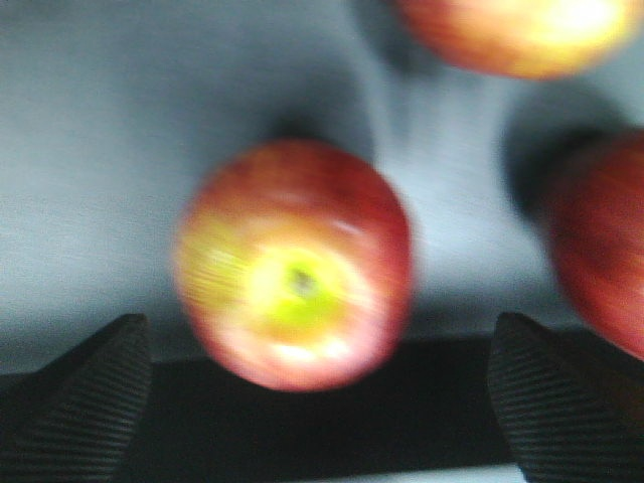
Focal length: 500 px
### The spot at column 593, row 460 — depth (mm)?
around 74 mm

### The spot at column 116, row 199 — depth (mm)?
around 209 mm

### The spot at column 90, row 202 — depth (mm)?
around 210 mm

### The spot at column 489, row 31 — depth (mm)?
around 123 mm

### The spot at column 307, row 345 — depth (mm)?
around 133 mm

### The spot at column 427, row 58 — depth (mm)?
around 184 mm

### What's the camera depth reading for the spot at column 218, row 165 (mm)?
around 202 mm

